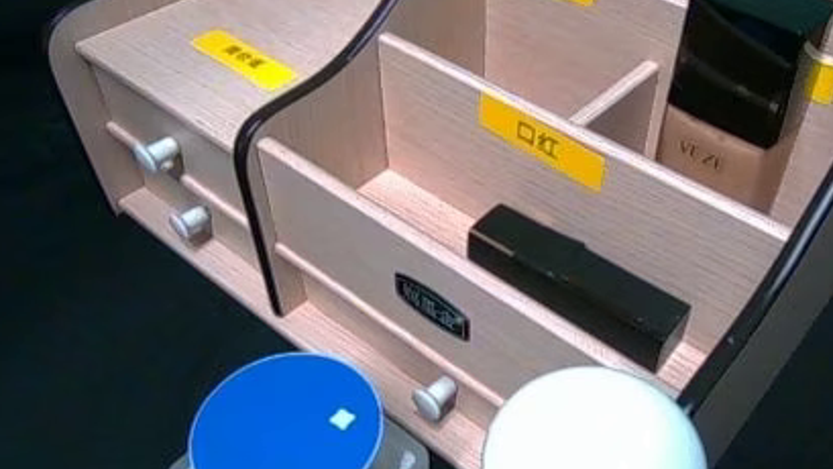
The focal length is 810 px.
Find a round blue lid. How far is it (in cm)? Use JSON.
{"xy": [288, 429], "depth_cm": 22.6}
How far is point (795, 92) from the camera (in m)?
0.237
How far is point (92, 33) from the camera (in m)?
0.312
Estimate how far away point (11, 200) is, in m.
0.361
